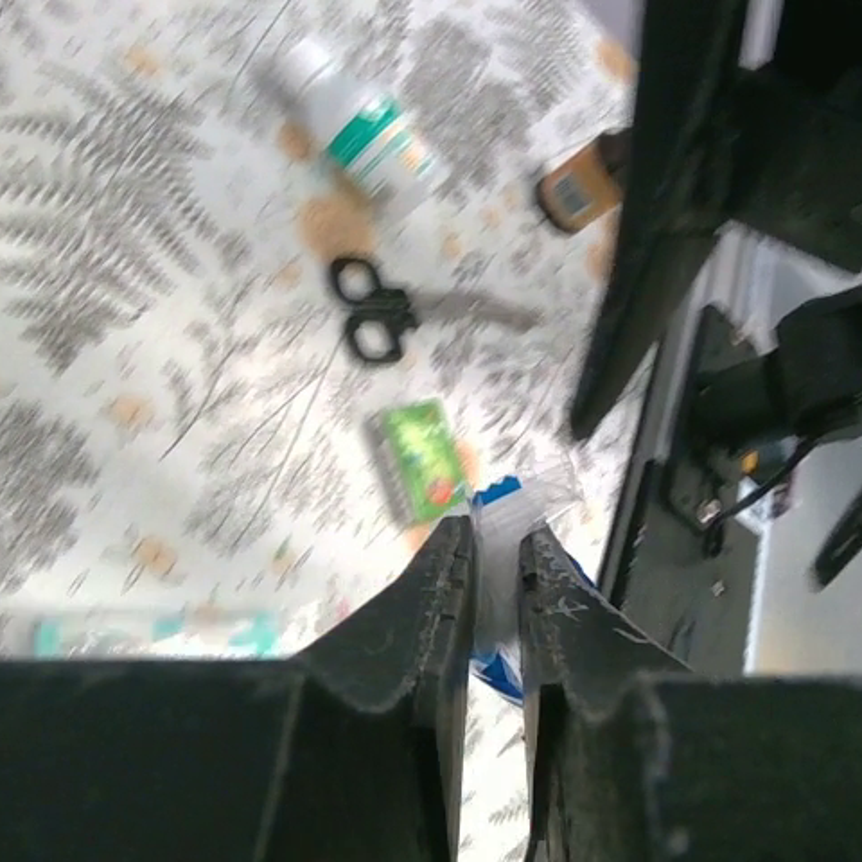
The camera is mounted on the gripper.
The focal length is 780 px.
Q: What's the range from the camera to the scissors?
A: 423 millimeters
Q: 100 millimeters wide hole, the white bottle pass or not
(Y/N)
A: Y
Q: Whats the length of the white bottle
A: 103 millimeters
